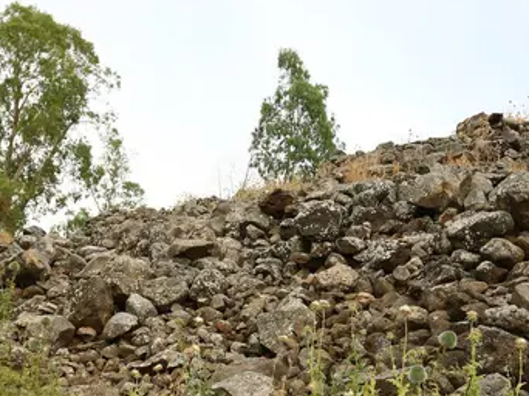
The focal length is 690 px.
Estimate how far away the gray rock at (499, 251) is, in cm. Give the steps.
Edge pixels: (485, 243), (522, 261)
Physical span: about 31.9 cm
Apparent span = sqrt((522 - 485)^2 + (261 - 243)^2) = 41 px
Depth = focal length * physical span / apparent span = 690 * 31.9 / 41 = 536.9 cm
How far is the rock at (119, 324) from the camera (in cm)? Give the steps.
Edge pixels: (101, 337), (136, 315)
Physical span: about 35.5 cm
Apparent span = sqrt((136 - 101)^2 + (337 - 315)^2) = 41 px
Depth = focal length * physical span / apparent span = 690 * 35.5 / 41 = 597.4 cm
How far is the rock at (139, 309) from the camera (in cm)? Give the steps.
Edge pixels: (129, 295), (157, 315)
Physical span: about 30.4 cm
Apparent span = sqrt((157 - 129)^2 + (315 - 295)^2) = 34 px
Depth = focal length * physical span / apparent span = 690 * 30.4 / 34 = 616.9 cm
